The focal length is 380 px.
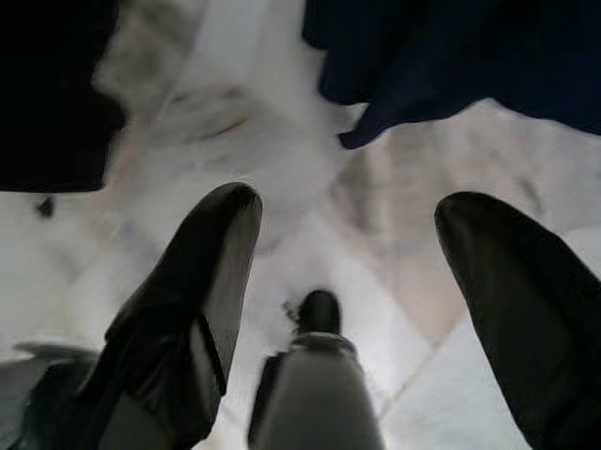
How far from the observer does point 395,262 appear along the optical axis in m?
0.63

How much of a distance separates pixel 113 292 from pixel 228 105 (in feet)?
1.24

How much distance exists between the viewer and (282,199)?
25.29 inches

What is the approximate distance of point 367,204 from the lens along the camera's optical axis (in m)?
0.64

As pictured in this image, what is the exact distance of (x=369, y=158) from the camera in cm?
64.1

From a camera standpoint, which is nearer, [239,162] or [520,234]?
[520,234]

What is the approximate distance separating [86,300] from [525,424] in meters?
0.72

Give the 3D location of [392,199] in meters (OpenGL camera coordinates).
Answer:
(0.153, 0.035, -0.635)

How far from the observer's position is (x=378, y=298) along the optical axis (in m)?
0.63

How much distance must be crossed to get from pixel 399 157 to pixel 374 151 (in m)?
0.04

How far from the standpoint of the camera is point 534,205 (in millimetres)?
629

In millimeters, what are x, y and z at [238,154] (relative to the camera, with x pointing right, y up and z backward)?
(-106, 113, -652)

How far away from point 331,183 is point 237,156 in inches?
6.64

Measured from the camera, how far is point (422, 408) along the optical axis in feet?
2.02

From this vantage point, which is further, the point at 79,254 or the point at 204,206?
the point at 79,254

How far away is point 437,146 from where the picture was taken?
0.64 metres

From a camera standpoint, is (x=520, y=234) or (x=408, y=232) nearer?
(x=520, y=234)

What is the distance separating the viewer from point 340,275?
0.63m

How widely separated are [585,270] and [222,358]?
0.07 metres

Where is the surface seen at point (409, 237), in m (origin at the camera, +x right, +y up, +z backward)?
(0.180, -0.029, -0.630)

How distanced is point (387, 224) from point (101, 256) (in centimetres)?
49.0
